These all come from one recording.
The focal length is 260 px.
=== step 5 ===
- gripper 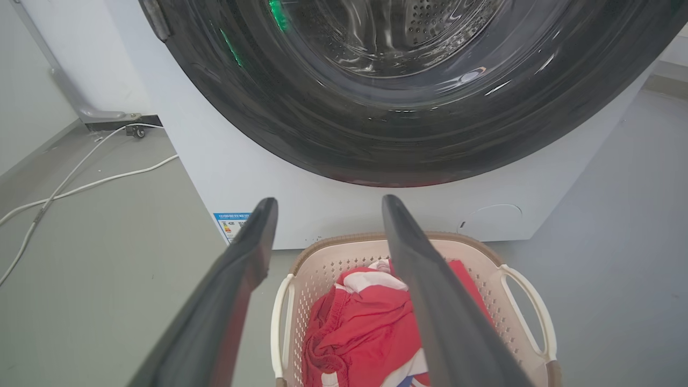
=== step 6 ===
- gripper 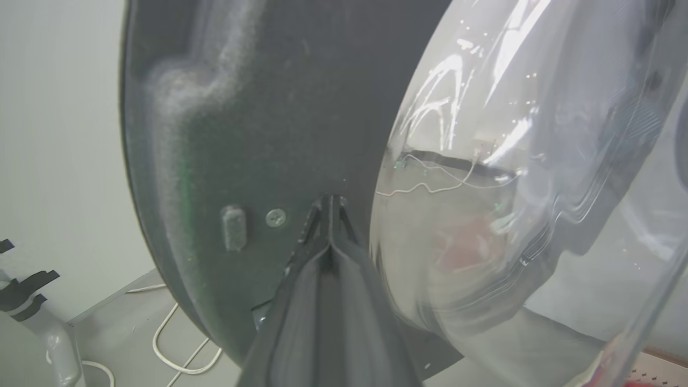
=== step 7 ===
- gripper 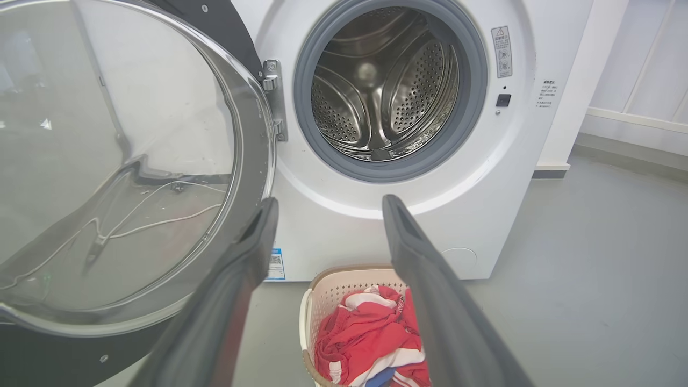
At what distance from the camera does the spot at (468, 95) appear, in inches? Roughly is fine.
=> 19 inches
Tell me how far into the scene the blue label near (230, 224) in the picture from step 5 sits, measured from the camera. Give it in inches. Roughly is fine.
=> 18 inches
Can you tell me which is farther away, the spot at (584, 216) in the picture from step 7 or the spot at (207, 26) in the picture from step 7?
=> the spot at (584, 216) in the picture from step 7
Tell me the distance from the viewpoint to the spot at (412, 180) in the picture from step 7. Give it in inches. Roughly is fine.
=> 22 inches
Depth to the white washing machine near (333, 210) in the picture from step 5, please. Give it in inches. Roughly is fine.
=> 18 inches
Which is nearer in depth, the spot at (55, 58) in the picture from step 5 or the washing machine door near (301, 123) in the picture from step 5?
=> the washing machine door near (301, 123) in the picture from step 5
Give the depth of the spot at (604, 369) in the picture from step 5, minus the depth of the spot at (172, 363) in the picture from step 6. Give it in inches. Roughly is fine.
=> -8 inches
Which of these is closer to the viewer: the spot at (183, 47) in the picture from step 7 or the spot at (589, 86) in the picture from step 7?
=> the spot at (183, 47) in the picture from step 7
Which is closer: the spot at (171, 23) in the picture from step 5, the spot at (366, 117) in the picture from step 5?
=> the spot at (171, 23) in the picture from step 5
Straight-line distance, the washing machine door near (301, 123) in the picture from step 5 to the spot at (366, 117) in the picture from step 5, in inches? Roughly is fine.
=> 3 inches
